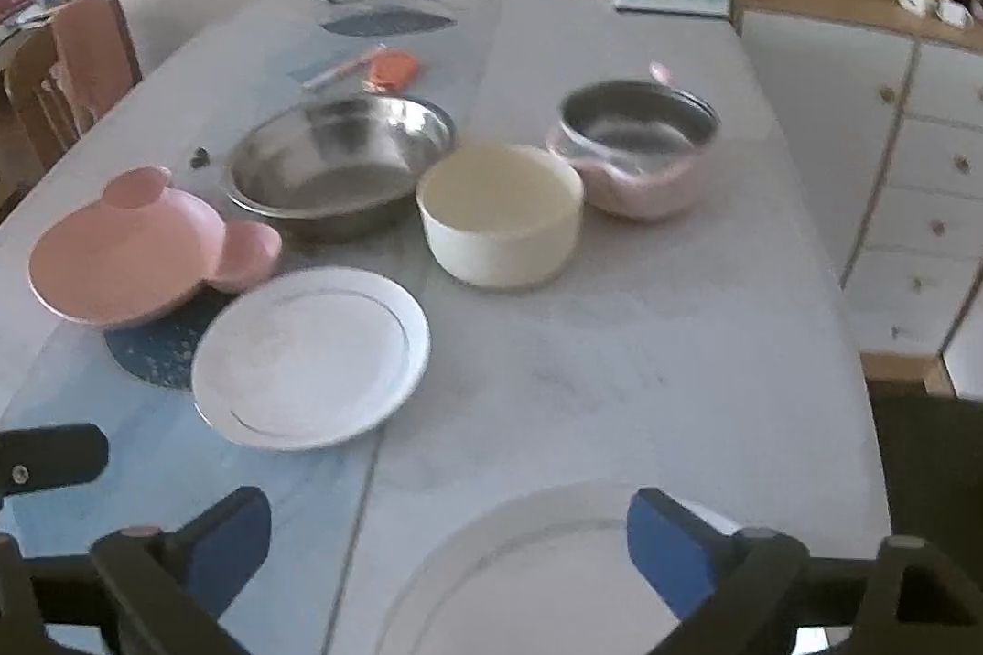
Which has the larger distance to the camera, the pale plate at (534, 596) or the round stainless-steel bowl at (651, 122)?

the round stainless-steel bowl

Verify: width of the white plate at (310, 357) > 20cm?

nope

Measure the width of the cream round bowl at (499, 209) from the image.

10.6cm

